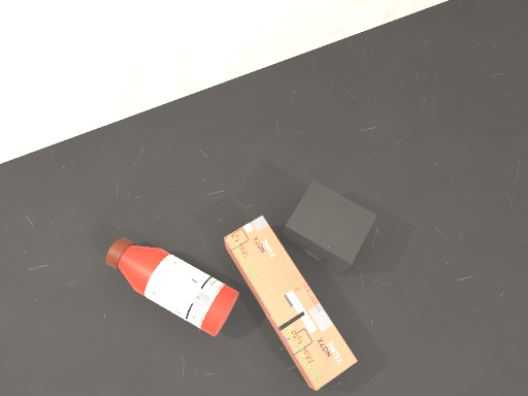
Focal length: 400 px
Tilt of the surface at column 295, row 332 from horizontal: 0°
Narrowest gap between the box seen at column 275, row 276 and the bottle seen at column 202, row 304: 13 mm
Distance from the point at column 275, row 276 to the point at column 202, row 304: 72 mm
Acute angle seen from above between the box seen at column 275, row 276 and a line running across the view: 58°
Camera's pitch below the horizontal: 69°
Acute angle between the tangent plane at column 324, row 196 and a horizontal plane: 0°
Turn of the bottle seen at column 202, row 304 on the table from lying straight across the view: 28°
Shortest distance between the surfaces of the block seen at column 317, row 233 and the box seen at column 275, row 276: 10 mm
